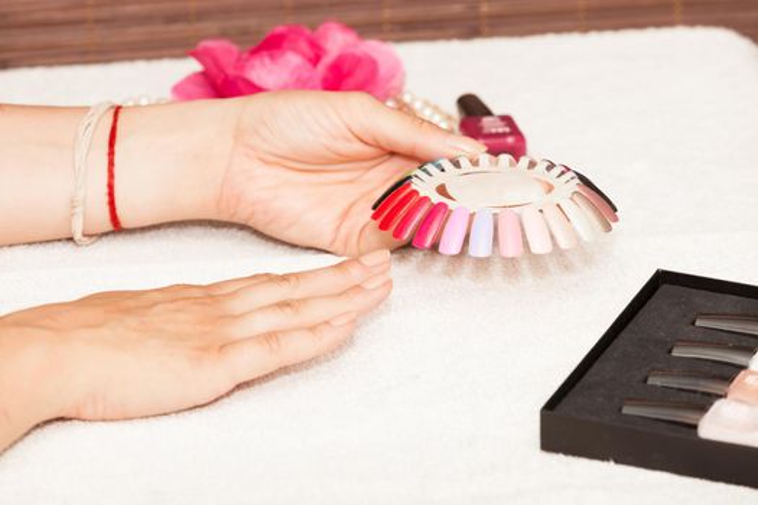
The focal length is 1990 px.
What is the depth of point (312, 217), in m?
0.964
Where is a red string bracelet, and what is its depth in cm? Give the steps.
Position in the image: (113, 170)
Opposite edges: (113, 228), (116, 106)
Span in the image = √((116 − 113)² + (228 − 106)²) = 122 px
Actual span ≈ 6.0 cm
Depth = focal length × actual span ÷ span in the image = 1990 × 6.0 ÷ 122 = 97.9 cm
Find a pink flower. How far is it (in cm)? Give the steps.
Position in the image: (293, 65)
Opposite edges: (175, 85), (397, 59)
Span in the image = √((397 − 175)² + (85 − 59)²) = 224 px
Actual span ≈ 11.7 cm
Depth = focal length × actual span ÷ span in the image = 1990 × 11.7 ÷ 224 = 103.9 cm
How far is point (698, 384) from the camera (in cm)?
79.5
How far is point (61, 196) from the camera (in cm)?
97.6
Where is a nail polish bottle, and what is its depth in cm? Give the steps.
Position in the image: (490, 127)
Opposite edges: (458, 103), (524, 153)
Span in the image = √((524 − 458)² + (153 − 103)²) = 83 px
Actual span ≈ 4.2 cm
Depth = focal length × actual span ÷ span in the image = 1990 × 4.2 ÷ 83 = 100.7 cm
